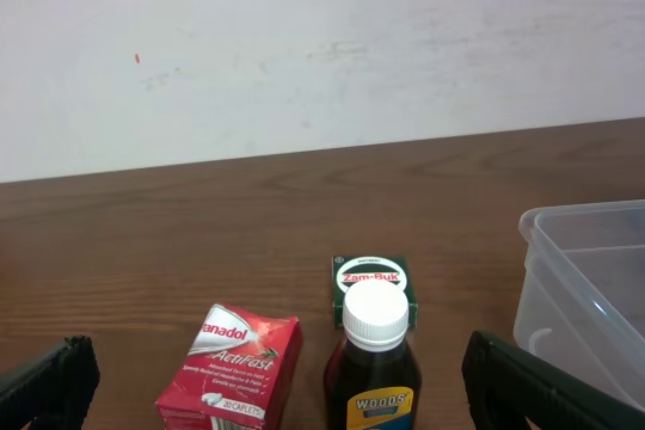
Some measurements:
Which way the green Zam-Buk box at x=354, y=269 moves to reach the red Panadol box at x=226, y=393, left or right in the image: left.
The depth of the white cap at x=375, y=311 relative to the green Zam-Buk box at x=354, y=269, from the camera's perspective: closer.
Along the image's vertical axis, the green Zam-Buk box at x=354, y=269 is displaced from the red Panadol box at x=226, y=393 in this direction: up.
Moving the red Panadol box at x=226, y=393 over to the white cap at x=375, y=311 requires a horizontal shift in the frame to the right.
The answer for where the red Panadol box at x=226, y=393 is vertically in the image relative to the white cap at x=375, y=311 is down.
